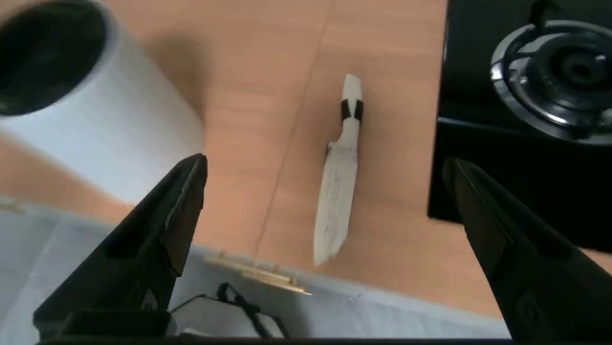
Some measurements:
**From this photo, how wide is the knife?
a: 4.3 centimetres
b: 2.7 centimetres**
a

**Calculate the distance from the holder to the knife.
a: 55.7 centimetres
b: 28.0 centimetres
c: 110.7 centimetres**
b

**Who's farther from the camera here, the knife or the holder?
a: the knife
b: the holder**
a

